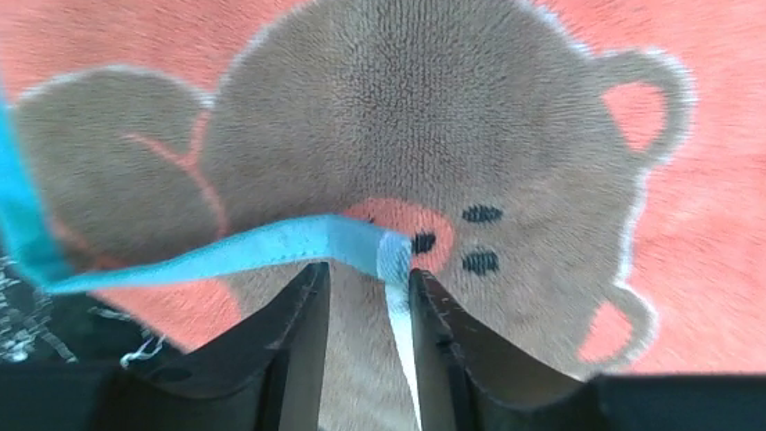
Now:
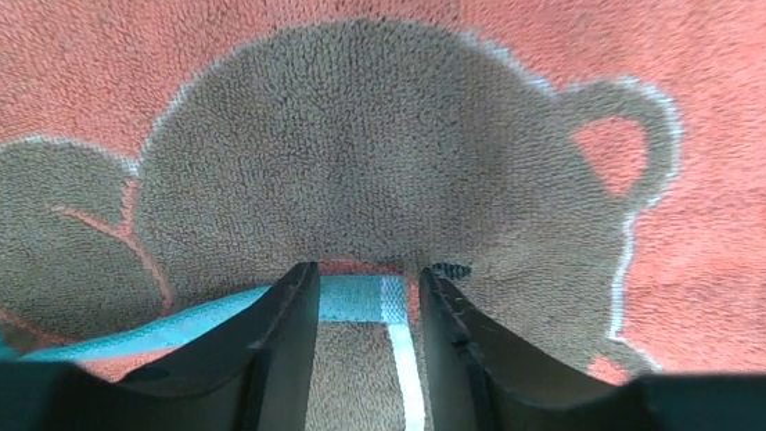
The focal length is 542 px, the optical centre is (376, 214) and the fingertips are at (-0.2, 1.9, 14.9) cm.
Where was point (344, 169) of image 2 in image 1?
[401, 114]
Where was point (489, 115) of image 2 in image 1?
[536, 72]
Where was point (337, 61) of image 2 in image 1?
[407, 14]
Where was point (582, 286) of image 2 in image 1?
[596, 234]
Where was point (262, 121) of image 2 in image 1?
[333, 64]
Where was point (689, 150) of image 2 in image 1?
[700, 116]
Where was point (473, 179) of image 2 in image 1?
[515, 130]
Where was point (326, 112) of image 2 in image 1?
[391, 61]
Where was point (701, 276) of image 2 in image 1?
[701, 231]
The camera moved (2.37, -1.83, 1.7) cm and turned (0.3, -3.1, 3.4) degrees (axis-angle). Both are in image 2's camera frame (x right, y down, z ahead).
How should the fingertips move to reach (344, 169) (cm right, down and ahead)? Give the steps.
Match in image 1: (401, 114)
Lens distortion: small
Without the rotation = (401, 114) rotated by (-0.3, 3.1, -3.4) degrees = (425, 114)
Parallax in x = 425 - 344 = 81 px
Pixels from centre = 425 - 376 = 49 px
Depth = (focal length × move right - pixels from centre × move ahead) / parallax = (542 × 2.37 - 49 × 1.7) / 81 = (1284.54 - 83.3) / 81 = 1201.24 / 81 = 14.8 cm
Right of the camera = (x - centre x) × depth / focal length = (344 - 376) × 14.8 / 542 = -0.9 cm
Down from the camera = (y - centre y) × depth / focal length = (169 - 214) × 14.8 / 542 = -1.2 cm
Offset = (right, down, depth) - fingertips = (-0.9, -1.2, 14.8) - (-0.2, 1.9, 14.9) = (-0.7, -3.1, -0.1) cm
Between the fingers? no
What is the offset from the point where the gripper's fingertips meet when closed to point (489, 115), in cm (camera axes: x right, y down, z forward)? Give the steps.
Match in image 1: (536, 72)
Lens distortion: small
Without the rotation = (536, 72) rotated by (-0.3, 3.1, -3.4) degrees = (559, 62)
Parallax in x = 559 - 489 = 70 px
Pixels from centre = 559 - 376 = 183 px
Depth = (focal length × move right - pixels from centre × move ahead) / parallax = (542 × 2.37 - 183 × 1.7) / 70 = (1284.54 - 311.1) / 70 = 973.44 / 70 = 13.9 cm
Right of the camera = (x - centre x) × depth / focal length = (489 - 376) × 13.9 / 542 = 2.9 cm
Down from the camera = (y - centre y) × depth / focal length = (115 - 214) × 13.9 / 542 = -2.5 cm
Offset = (right, down, depth) - fingertips = (2.9, -2.5, 13.9) - (-0.2, 1.9, 14.9) = (3.1, -4.4, -1.0) cm
Between the fingers? no
